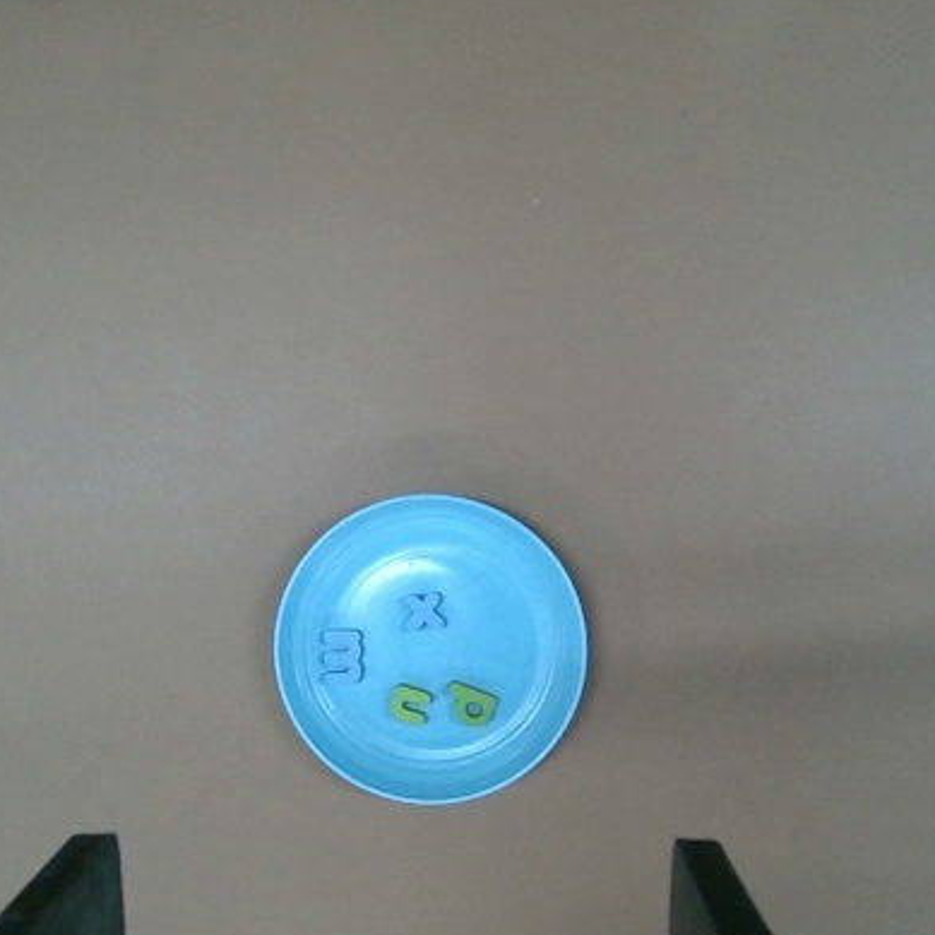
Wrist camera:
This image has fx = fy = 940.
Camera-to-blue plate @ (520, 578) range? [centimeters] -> 61.0
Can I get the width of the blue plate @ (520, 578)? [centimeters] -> 20.1
